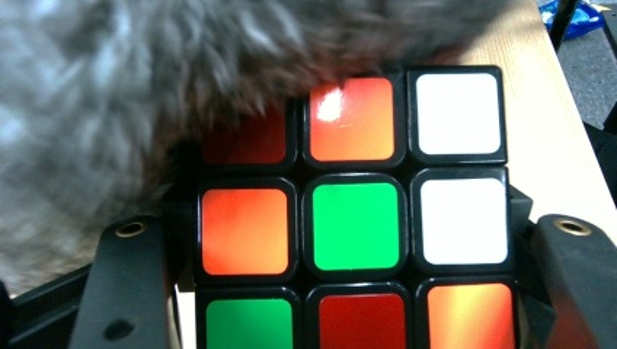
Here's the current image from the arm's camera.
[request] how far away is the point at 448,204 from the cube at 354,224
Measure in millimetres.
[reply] About 21 mm.
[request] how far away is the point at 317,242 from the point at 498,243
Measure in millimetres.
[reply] About 39 mm.
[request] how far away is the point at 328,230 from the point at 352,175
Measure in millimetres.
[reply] About 13 mm.
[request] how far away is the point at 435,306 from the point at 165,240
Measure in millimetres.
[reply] About 60 mm.
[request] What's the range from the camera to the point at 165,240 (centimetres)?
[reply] The depth is 6.8 cm.
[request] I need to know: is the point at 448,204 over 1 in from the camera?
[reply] Yes
